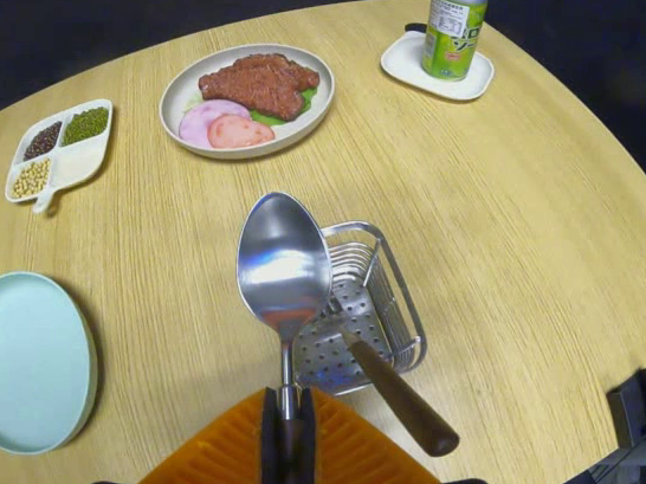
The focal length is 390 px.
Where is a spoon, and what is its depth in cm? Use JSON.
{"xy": [283, 249], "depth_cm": 16.7}
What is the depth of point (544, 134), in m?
0.364
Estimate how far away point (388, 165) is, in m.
0.370
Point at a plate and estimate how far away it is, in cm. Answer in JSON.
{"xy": [20, 349], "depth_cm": 31.2}
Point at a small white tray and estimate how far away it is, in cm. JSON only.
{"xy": [404, 53], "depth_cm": 44.3}
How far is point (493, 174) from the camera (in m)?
0.350
